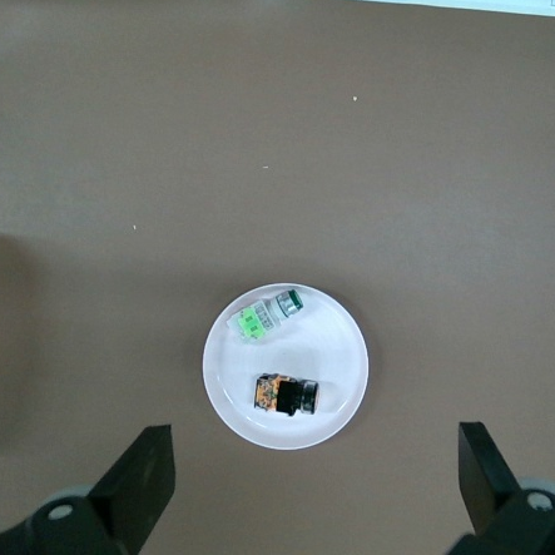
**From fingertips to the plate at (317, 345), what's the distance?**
0.390 m

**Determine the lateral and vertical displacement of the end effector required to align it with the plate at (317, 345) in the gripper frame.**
0.020 m to the left, then 0.085 m down

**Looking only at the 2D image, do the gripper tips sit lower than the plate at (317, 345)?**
yes

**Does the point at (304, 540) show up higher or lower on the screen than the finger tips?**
lower

